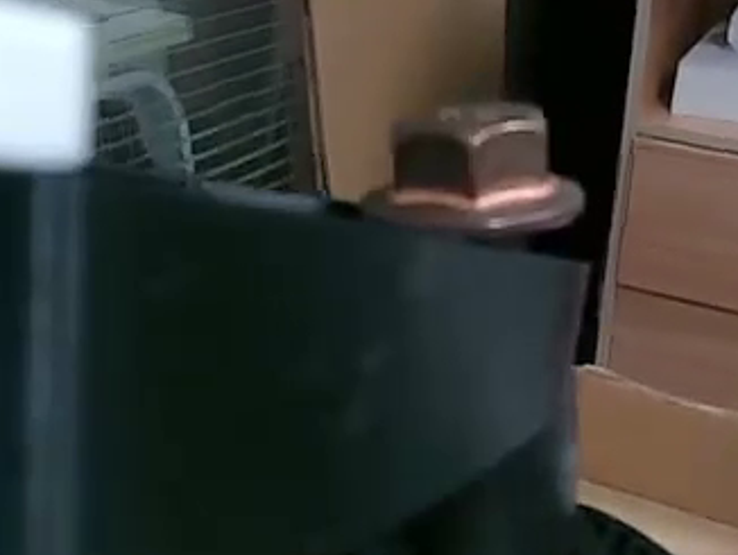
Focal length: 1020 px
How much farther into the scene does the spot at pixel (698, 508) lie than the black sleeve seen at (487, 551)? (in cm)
26.7 centimeters
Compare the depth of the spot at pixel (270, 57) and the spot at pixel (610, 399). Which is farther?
the spot at pixel (270, 57)
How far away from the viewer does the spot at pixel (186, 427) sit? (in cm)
6.2 centimeters
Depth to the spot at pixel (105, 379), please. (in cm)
5.8 centimeters
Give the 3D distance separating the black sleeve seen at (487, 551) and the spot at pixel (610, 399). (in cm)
28.6 centimeters
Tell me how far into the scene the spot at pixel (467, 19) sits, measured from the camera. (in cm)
148.0 centimeters
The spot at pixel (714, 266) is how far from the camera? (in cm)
117.1 centimeters
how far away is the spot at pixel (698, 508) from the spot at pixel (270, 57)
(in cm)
105.8 centimeters
